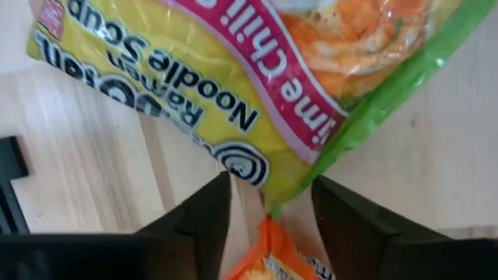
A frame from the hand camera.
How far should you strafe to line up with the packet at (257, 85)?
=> left by 0.008 m
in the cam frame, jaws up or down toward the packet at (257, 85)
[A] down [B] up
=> [B] up
